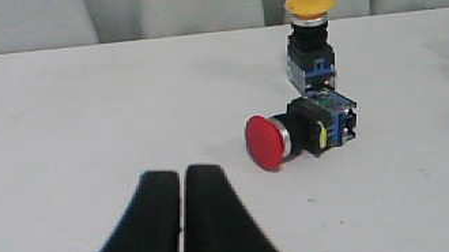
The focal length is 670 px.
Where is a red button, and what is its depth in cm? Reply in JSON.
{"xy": [263, 136], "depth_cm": 44.9}
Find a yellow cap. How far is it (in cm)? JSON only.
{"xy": [309, 3], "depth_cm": 52.2}
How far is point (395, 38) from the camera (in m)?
0.620
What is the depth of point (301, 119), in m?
0.465
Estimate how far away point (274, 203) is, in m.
0.431
